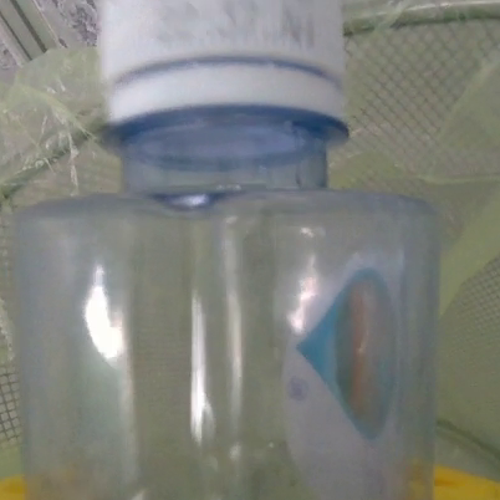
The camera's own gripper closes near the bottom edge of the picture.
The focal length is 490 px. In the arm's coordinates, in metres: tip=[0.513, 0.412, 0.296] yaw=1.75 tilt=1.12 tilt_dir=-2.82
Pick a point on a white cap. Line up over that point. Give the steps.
White cap: pixel (224, 55)
Where the gripper would land: (233, 481)
Offset right in the picture ~ 0.019 m
Offset up in the picture ~ 0.027 m
Picture right, in the arm's axes = (cos(yaw), sin(yaw)) = (cos(1.75), sin(1.75)) = (-0.178, 0.984)
Picture up, in the arm's axes = (-sin(yaw), cos(yaw)) = (-0.984, -0.178)
Move = offset right * picture right + offset up * picture up = 0.019 * (-0.178, 0.984) + 0.027 * (-0.984, -0.178) = (-0.030, 0.014) m
Goal = tip + move = (0.513, 0.412) + (-0.030, 0.014) = (0.483, 0.426) m
Length of the move = sqrt((-0.030)**2 + 0.014**2) = 0.033 m
Lined up before the move (within 0.02 m)? 0.033 >= 0.02, so no
